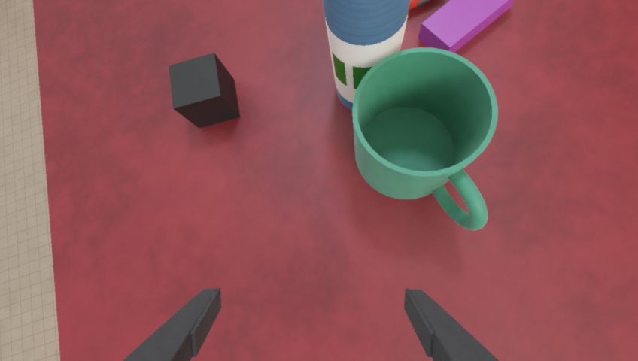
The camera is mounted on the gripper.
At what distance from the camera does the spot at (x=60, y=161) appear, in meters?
0.303 m from the camera.

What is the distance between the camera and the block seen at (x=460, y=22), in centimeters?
The block seen at (x=460, y=22) sits about 25.6 cm away.

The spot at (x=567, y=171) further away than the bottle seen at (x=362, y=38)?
Yes

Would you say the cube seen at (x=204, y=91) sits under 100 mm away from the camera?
No

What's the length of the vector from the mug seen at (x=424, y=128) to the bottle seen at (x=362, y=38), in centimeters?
roughly 10.9 cm

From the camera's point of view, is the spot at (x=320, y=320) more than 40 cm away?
No

